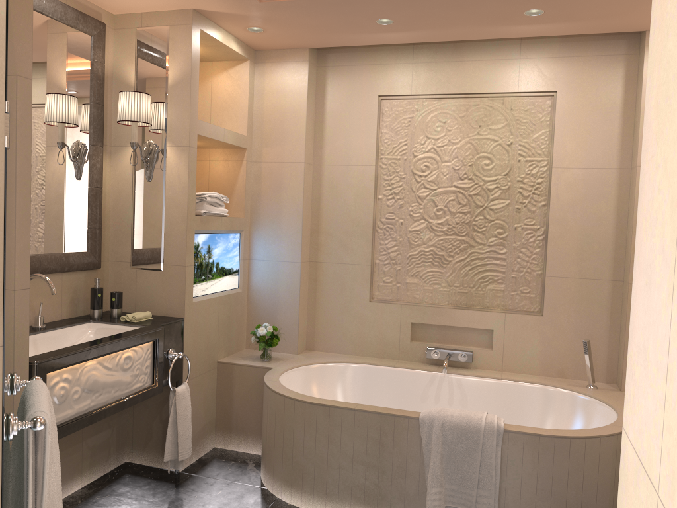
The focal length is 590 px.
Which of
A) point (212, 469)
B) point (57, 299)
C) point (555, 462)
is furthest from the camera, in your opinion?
point (212, 469)

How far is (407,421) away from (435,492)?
0.32 m

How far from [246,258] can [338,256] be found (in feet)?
1.99

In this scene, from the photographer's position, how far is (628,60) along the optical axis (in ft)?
10.8

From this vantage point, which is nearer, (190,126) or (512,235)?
(190,126)

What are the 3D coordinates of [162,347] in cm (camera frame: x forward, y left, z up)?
(290, 87, -46)

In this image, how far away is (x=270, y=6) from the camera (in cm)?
302

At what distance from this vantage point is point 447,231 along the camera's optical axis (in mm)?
3670

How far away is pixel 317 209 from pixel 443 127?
962mm

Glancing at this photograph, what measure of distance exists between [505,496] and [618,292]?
57.3 inches

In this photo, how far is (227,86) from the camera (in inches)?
150

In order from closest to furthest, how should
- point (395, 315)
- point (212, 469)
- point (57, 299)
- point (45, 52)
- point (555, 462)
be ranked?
point (555, 462) < point (45, 52) < point (57, 299) < point (212, 469) < point (395, 315)

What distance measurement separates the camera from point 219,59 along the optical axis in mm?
3777

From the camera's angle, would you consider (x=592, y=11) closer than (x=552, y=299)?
Yes

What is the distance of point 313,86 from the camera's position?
3.82 metres

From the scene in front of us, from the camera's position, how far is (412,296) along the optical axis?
12.3ft

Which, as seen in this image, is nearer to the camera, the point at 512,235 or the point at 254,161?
the point at 512,235

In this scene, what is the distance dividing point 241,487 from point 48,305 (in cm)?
135

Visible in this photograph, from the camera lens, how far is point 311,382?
357cm

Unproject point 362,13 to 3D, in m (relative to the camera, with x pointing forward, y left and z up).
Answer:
(3.06, -0.13, 1.25)

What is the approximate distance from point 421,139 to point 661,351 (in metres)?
3.23

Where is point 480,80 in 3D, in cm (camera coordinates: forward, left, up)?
(355, -86, 105)

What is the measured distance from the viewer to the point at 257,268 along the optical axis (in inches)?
152
